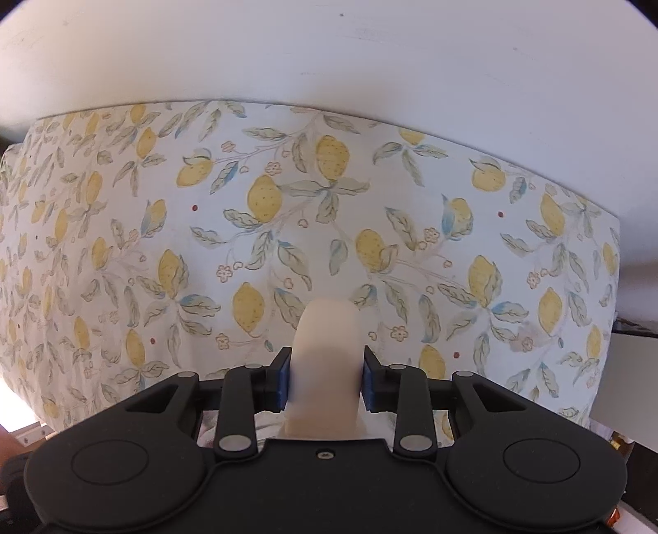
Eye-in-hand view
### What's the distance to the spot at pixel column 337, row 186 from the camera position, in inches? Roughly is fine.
11 in

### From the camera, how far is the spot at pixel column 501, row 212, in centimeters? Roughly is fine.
26 cm

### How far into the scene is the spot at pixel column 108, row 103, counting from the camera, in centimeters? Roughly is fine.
30 cm

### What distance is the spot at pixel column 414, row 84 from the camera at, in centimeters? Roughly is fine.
21 cm

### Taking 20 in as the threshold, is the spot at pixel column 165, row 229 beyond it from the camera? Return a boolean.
False

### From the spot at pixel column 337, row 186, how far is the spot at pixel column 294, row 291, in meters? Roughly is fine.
0.10 m

